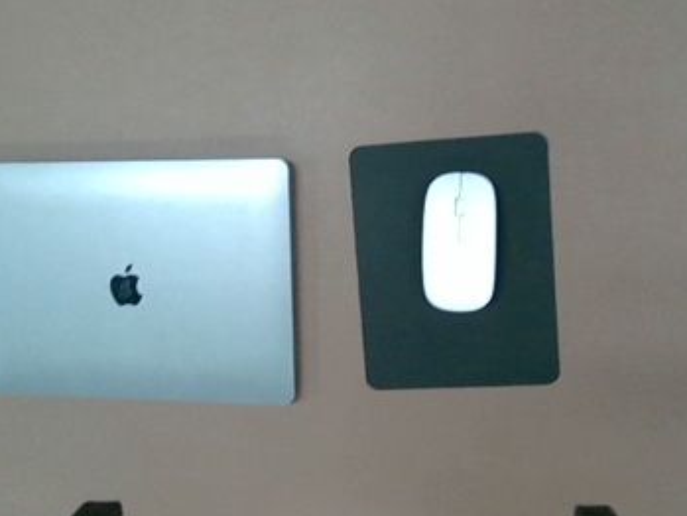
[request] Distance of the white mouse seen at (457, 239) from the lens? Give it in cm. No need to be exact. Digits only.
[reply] 62
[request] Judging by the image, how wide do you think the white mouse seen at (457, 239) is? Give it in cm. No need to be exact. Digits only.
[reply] 6
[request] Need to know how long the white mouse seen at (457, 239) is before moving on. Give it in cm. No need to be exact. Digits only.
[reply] 11
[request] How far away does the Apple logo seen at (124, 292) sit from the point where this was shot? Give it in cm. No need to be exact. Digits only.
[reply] 67
